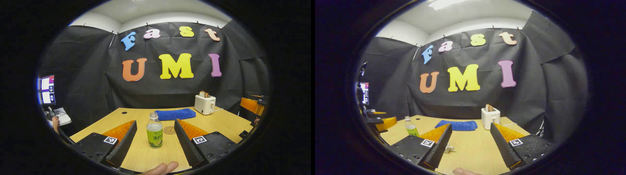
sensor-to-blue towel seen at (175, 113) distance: 57cm
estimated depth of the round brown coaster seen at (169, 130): 37cm
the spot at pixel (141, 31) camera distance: 78cm
